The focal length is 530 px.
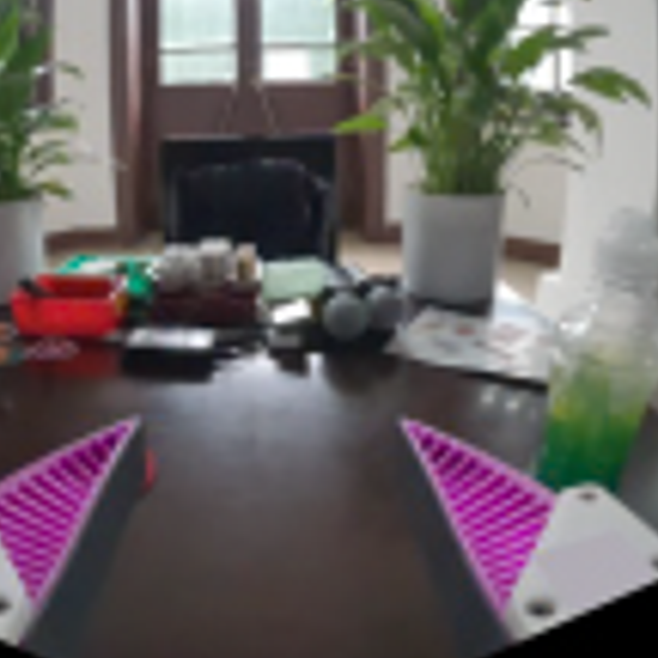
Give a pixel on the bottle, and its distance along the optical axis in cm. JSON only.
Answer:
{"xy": [606, 362], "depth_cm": 23.6}

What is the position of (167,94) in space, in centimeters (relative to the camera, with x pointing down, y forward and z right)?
(-159.5, 328.8, -110.5)

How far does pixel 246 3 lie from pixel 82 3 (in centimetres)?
113.9

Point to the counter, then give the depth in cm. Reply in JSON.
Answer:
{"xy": [265, 514], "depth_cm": 37.5}

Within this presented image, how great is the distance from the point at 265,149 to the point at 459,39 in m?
0.68

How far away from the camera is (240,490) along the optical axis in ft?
1.31

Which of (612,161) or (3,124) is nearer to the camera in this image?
(3,124)

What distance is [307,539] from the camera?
354 millimetres

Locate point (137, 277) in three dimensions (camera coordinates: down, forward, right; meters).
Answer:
(-0.067, 0.711, -0.268)

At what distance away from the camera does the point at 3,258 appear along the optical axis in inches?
25.99

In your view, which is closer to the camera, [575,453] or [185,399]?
[575,453]

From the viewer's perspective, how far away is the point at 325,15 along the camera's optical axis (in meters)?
3.21

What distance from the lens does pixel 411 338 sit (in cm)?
65.0

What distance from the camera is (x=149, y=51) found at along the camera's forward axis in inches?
123.32

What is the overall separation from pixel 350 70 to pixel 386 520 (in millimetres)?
3567

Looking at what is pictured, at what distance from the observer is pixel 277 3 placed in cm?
313.5

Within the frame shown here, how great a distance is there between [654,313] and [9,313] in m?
0.75

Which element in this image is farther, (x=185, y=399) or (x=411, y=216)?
(x=411, y=216)

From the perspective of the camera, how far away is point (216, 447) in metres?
0.45
